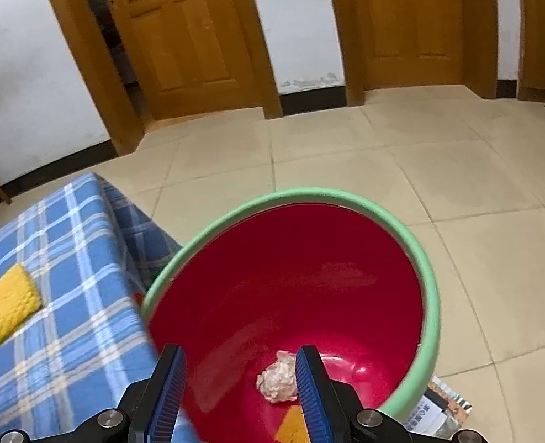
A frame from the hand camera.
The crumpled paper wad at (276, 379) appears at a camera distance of 40.3 centimeters.
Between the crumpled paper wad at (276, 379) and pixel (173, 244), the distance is 32.0 centimeters.
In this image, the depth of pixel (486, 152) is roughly 126.4 centimeters.
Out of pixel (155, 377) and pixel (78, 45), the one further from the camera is pixel (78, 45).
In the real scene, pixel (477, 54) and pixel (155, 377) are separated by 225.7 centimeters, point to point.
